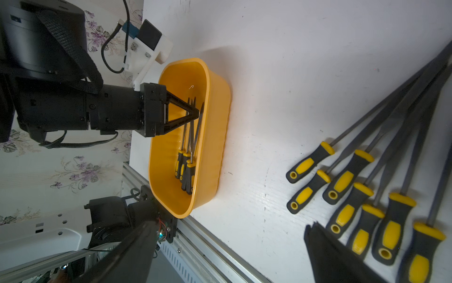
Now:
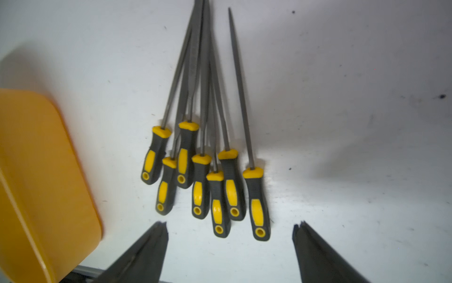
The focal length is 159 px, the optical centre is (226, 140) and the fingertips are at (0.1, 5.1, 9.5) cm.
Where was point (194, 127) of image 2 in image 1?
[371, 159]
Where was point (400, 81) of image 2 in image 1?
out of view
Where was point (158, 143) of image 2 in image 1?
[320, 155]
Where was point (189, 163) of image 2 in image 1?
[349, 186]
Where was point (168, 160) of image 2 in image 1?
[323, 173]
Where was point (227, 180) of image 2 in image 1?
[391, 221]
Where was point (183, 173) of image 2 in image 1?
[338, 192]
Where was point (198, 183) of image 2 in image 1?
[350, 207]
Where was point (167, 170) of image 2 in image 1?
[318, 180]
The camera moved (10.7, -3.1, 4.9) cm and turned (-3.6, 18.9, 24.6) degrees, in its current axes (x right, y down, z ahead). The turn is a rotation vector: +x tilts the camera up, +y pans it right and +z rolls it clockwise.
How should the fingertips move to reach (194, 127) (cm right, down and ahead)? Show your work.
In image 1: (371, 159)
Lens distortion: small
With the camera's turn undone = (371, 159) rotated by (3.6, -18.9, -24.6) degrees = (291, 106)
Parallax in x = 291 - 194 = 97 px
Pixels from centre = 291 - 226 = 65 px
Depth = (focal length * move right - pixels from centre * move ahead) / parallax = (159 * 10.7 - 65 * 4.9) / 97 = (1701.3 - 318.5) / 97 = 1382.8 / 97 = 14.3 cm
Right of the camera = (x - centre x) * depth / focal length = (194 - 226) * 14.3 / 159 = -2.9 cm
Down from the camera = (y - centre y) * depth / focal length = (127 - 140) * 14.3 / 159 = -1.2 cm
Offset = (right, down, depth) - fingertips = (-2.9, -1.2, 14.3) - (0.1, 5.1, 9.5) = (-3.0, -6.3, 4.8) cm
If I closed now, would that point be between the fingertips? no
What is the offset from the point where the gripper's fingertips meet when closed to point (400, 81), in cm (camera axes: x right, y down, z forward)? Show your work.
In image 1: out of view, so can't triangulate
Depth ≈ 9.7 cm
Right of the camera ≈ 10.7 cm
Down from the camera ≈ -3.4 cm
Offset = (right, down, depth) - fingertips = (10.7, -3.4, 9.7) - (0.1, 5.1, 9.5) = (10.6, -8.5, 0.2) cm
If I closed now, would that point be between the fingertips? no
